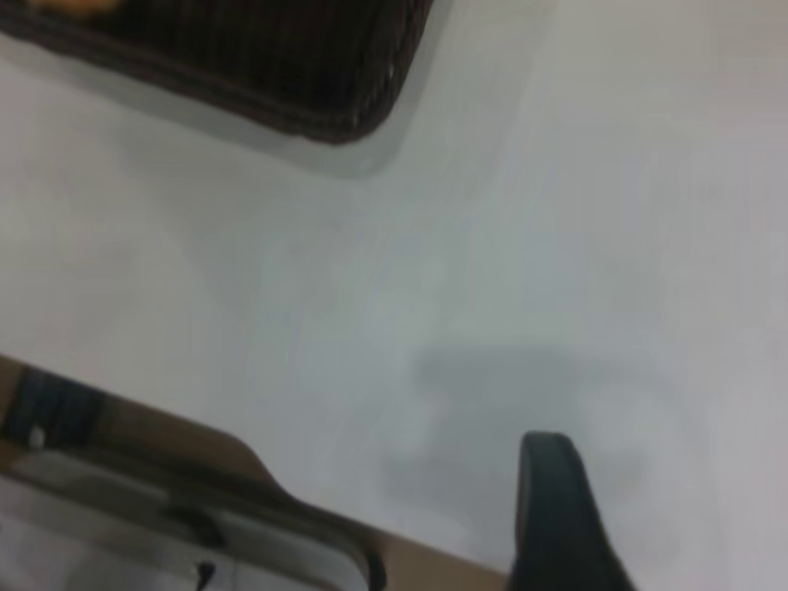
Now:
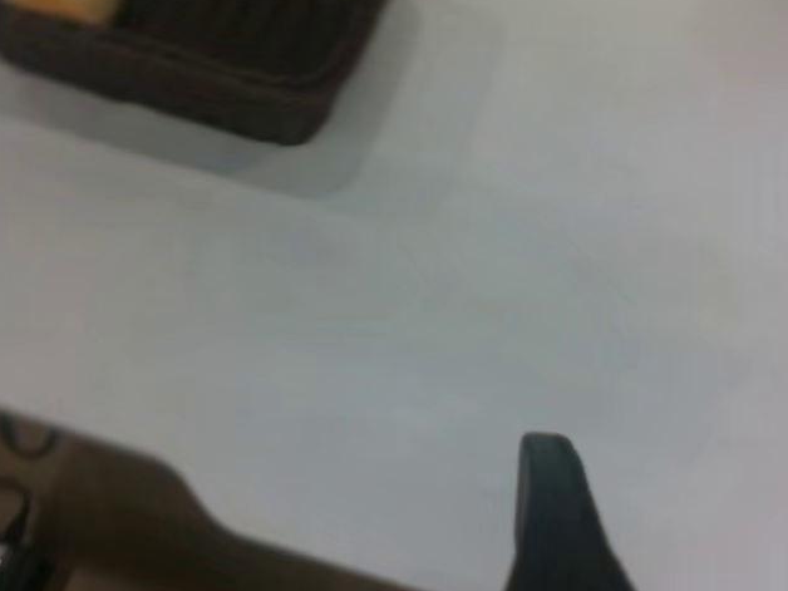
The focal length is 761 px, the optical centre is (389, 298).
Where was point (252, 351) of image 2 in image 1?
[305, 341]
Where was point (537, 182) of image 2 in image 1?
[579, 162]
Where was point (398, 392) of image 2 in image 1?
[435, 381]
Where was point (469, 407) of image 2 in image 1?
[497, 396]
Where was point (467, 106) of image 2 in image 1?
[514, 66]
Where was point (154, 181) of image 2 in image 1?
[202, 160]
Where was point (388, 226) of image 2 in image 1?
[429, 212]
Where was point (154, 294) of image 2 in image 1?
[214, 283]
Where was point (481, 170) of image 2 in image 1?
[523, 146]
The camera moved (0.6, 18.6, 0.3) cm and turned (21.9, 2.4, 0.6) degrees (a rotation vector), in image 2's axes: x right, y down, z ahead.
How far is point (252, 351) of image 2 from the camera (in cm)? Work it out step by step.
In image 1: (305, 341)
Lens distortion: small
Corrected for the turn = (305, 341) rotated by (-21.9, -2.4, -0.6) degrees = (264, 658)
Shift in y = 658 − 351 = 307 px
Pixels from centre = 658 − 298 = 360 px
Depth = (focal length × move down − pixels from centre × move ahead) ÷ shift = (761 × 18.6 − 360 × 0.3) ÷ 307 = (14154.6 − 108) ÷ 307 = 14046.6 ÷ 307 = 45.8 cm
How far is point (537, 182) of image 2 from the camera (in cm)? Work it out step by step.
In image 1: (579, 162)
Lens distortion: small
Corrected for the turn = (579, 162) rotated by (-21.9, -2.4, -0.6) degrees = (546, 455)
Shift in y = 455 − 182 = 273 px
Pixels from centre = 455 − 298 = 157 px
Depth = (focal length × move down − pixels from centre × move ahead) ÷ shift = (761 × 18.6 − 157 × 0.3) ÷ 273 = (14154.6 − 47.1) ÷ 273 = 14107.5 ÷ 273 = 51.7 cm
